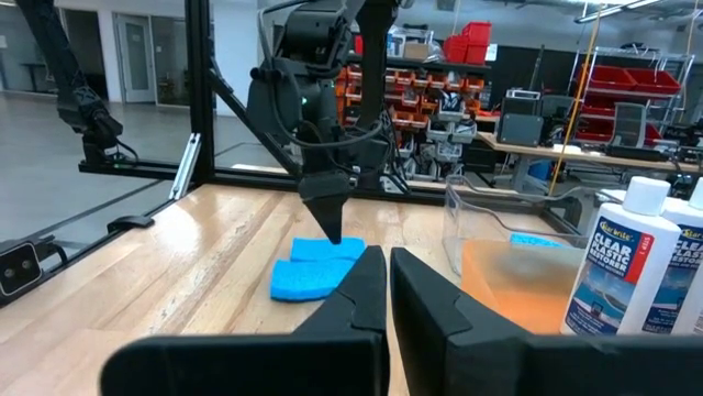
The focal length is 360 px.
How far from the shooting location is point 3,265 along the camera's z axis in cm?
35.1

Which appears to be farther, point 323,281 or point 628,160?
point 628,160

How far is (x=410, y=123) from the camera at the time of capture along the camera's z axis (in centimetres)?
213.9

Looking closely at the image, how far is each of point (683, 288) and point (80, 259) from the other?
607 millimetres

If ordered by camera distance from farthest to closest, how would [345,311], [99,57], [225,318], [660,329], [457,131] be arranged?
1. [99,57]
2. [457,131]
3. [225,318]
4. [660,329]
5. [345,311]

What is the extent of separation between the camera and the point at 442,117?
2085 millimetres

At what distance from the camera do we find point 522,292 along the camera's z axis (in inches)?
17.76

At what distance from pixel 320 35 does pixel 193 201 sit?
0.421 metres

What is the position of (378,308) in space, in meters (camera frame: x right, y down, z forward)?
(0.005, 0.020, 0.067)

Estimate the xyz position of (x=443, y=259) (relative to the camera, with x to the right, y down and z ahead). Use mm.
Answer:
(137, 90, 540)

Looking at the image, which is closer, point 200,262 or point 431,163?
point 200,262

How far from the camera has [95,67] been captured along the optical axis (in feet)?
13.914

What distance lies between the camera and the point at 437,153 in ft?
7.065

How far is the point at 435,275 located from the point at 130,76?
5253 mm

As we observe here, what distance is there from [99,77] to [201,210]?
483.1 centimetres

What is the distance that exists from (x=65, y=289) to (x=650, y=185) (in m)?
0.552

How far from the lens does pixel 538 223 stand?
27.50 inches

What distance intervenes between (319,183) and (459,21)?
390.6 centimetres

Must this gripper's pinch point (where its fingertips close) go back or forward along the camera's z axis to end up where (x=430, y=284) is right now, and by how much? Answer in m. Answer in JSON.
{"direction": "back", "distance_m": 0.031}

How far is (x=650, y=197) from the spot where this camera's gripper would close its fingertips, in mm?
261

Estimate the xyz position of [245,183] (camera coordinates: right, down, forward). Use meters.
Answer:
(-0.235, -0.036, 0.784)

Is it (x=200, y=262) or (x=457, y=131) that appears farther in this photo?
(x=457, y=131)

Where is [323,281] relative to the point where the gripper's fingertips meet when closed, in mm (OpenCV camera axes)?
(-44, 76, 305)

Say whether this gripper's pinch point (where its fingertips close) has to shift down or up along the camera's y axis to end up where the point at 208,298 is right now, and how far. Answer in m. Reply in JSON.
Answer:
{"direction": "down", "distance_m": 0.089}

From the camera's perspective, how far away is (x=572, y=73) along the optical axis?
360.0 cm

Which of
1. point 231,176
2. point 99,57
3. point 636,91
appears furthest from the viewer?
point 99,57

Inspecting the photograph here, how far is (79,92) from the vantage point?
0.637m
